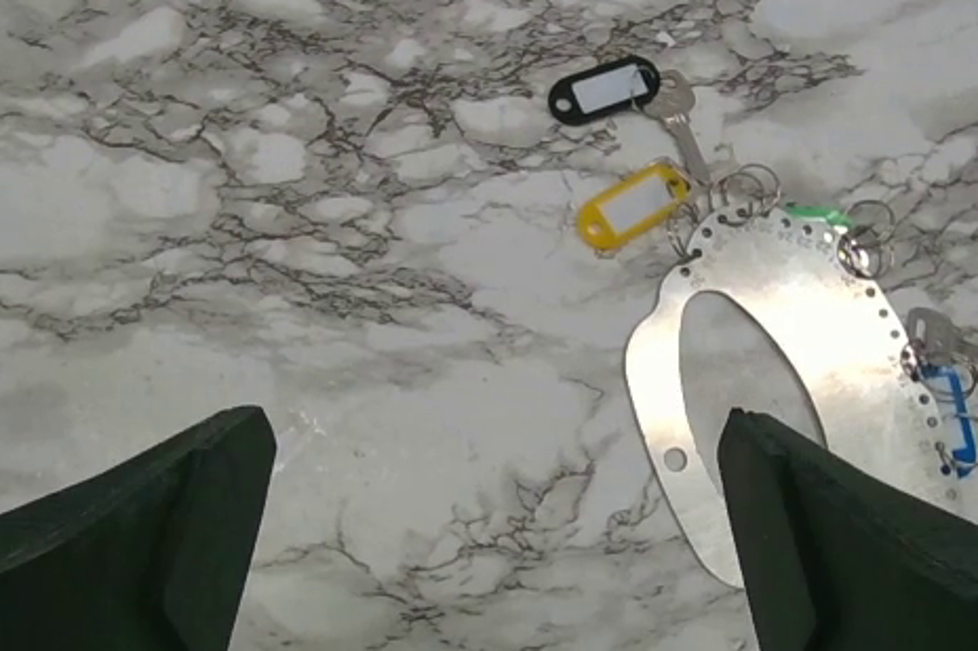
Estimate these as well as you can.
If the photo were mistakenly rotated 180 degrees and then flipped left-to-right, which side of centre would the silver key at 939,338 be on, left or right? Right.
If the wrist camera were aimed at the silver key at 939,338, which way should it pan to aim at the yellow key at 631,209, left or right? Left.
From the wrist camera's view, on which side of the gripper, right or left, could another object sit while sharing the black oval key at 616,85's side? Right.
